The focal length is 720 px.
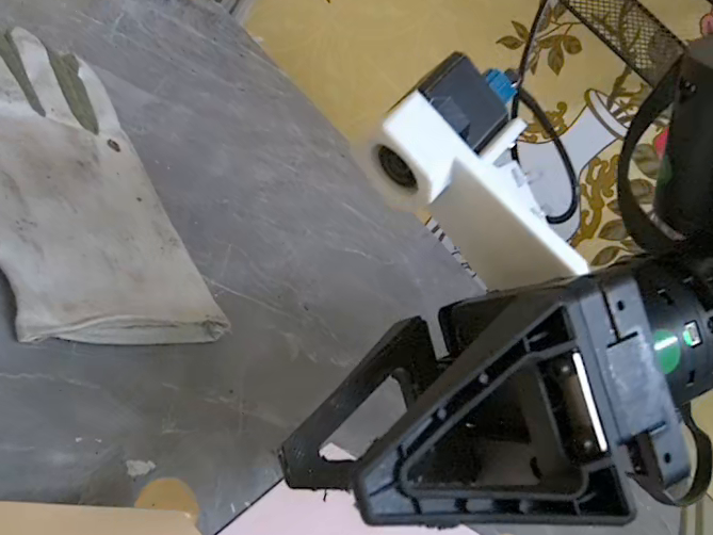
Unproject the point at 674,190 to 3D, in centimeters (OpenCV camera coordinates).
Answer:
(10.7, -2.4, 24.7)

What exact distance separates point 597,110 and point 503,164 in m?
0.584

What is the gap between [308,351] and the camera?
465 millimetres

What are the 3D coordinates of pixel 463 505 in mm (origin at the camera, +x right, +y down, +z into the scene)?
(31, 66, 212)

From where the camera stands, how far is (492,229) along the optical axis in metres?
0.219

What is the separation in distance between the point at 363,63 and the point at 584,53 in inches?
9.70

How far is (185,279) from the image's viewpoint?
0.420 m

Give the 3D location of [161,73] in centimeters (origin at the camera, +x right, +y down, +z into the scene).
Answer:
(-16.9, -15.7, 60.6)

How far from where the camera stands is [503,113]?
0.213 meters

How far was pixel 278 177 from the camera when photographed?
61.3 cm

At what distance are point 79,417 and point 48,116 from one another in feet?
0.673

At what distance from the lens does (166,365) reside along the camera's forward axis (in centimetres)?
37.3

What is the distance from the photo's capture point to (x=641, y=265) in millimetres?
246

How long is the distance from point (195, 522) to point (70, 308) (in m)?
0.115

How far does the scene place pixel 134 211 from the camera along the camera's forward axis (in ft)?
1.415

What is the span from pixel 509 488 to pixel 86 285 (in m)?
0.249

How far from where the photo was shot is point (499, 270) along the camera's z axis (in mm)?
230
